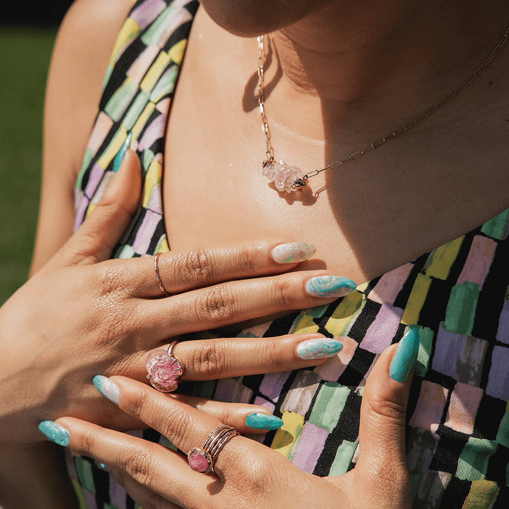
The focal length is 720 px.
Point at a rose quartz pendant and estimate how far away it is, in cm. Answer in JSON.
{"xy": [284, 176], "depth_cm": 28.5}
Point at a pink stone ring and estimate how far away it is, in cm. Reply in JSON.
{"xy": [164, 369], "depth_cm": 27.6}
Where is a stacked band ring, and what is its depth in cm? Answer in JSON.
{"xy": [210, 449], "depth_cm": 26.1}
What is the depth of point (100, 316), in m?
0.286
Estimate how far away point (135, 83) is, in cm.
33.7
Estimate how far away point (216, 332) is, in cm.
28.5
